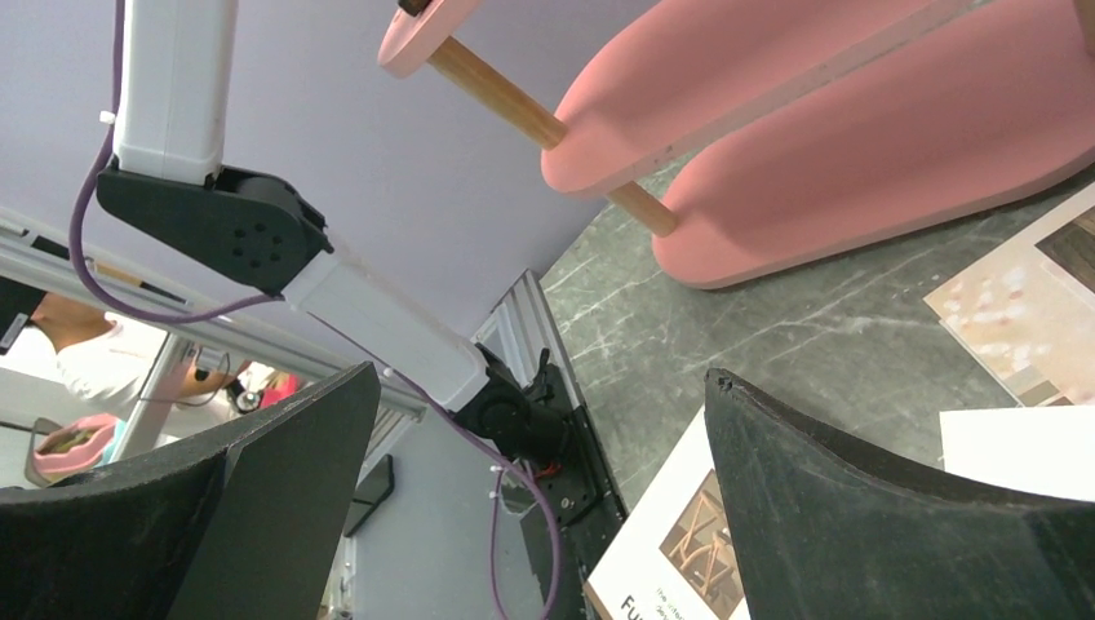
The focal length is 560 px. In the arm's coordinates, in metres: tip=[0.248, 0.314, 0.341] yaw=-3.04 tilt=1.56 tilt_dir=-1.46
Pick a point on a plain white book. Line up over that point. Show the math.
Plain white book: pixel (1020, 448)
Where the gripper would land: (959, 588)
Error right in the picture ~ 0.070 m
Error up in the picture ~ 0.033 m
Picture right, in the arm's axes = (cos(yaw), sin(yaw)) = (cos(-3.04), sin(-3.04)) = (-0.995, -0.101)
Picture up, in the arm's axes = (-sin(yaw), cos(yaw)) = (0.101, -0.995)
Move = error right * picture right + error up * picture up = 0.070 * (-0.995, -0.101) + 0.033 * (0.101, -0.995) = (-0.066, -0.040) m
Target = tip + move = (0.248, 0.314) + (-0.066, -0.040) = (0.182, 0.274) m
Distance to move = sqrt((-0.066)**2 + (-0.040)**2) = 0.077 m
Lined up before moving (within 0.02 m)? 0.077 >= 0.02, so no
